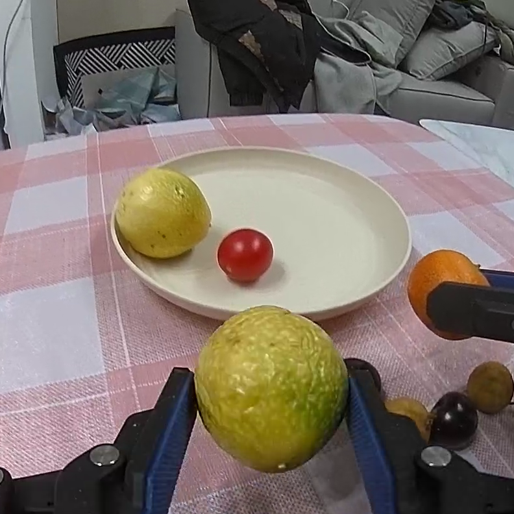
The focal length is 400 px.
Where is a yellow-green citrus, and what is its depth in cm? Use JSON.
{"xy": [272, 387], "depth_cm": 9.7}
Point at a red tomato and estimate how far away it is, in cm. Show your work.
Position in the image: (244, 254)
Opposite edges: (225, 235), (264, 274)
Apparent size = √((264 - 225)² + (274 - 235)²) = 55 px
Physical size ≈ 3.1 cm
Distance from the camera = focal length × physical size / apparent size = 400 × 3.1 / 55 = 22.5 cm
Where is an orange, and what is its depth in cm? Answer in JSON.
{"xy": [442, 274], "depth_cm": 15.2}
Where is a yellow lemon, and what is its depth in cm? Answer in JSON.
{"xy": [163, 211], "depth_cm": 21.5}
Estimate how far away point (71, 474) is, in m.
0.068
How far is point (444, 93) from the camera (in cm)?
127.6
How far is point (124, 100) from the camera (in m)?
1.500
